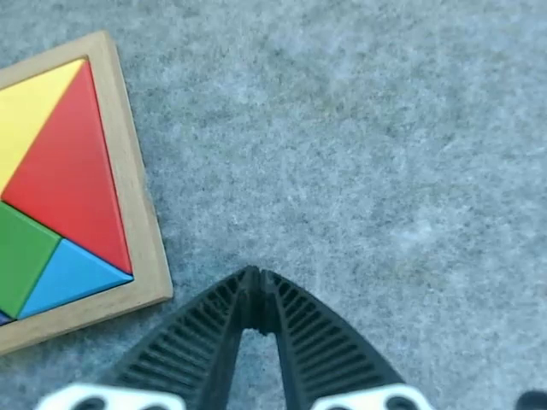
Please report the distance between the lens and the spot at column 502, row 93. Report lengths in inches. Approximately 5.8 in.
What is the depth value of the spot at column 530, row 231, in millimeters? Approximately 135 mm.
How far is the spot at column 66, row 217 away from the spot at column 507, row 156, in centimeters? Approximately 16.9 cm.
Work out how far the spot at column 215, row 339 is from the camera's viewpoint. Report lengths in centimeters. Approximately 9.6 cm.
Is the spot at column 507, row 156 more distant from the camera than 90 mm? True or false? True.
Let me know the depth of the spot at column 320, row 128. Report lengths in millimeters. Approximately 154 mm.
